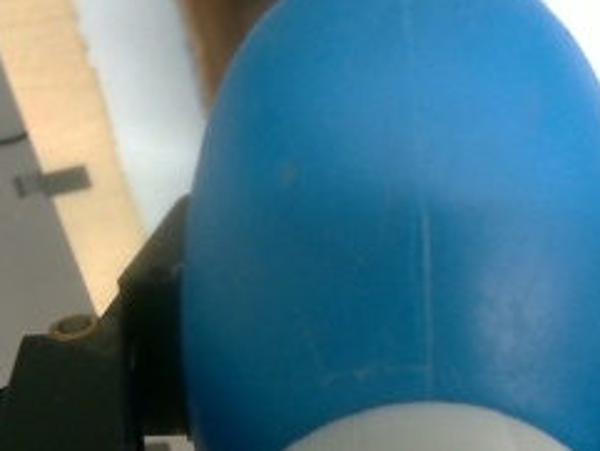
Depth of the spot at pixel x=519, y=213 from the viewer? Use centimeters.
Roughly 6.2cm.
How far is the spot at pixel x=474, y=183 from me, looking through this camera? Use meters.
Looks like 0.062m.
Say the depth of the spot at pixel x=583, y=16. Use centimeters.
It's 39.5cm away.
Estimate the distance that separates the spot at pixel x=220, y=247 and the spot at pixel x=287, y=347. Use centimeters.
They're about 1.6cm apart.
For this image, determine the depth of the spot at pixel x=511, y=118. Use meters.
It's about 0.065m away.
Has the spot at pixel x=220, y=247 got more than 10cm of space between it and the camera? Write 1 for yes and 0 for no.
0
